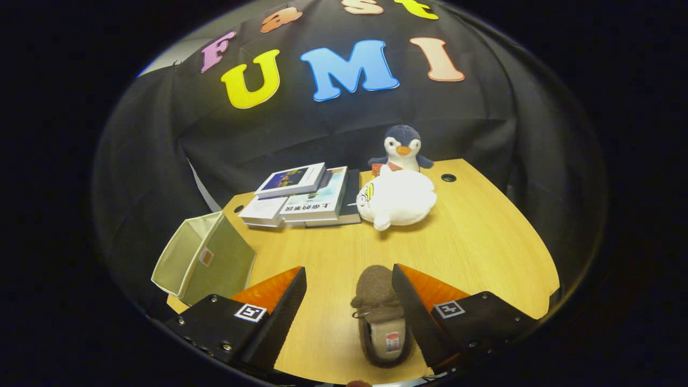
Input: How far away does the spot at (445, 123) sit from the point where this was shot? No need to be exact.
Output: That's 0.57 m.
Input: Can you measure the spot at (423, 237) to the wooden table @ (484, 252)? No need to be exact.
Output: About 0.15 m apart.
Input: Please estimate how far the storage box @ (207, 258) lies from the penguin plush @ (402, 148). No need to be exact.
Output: It's about 0.54 m.
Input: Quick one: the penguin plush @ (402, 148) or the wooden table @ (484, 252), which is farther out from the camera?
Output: the penguin plush
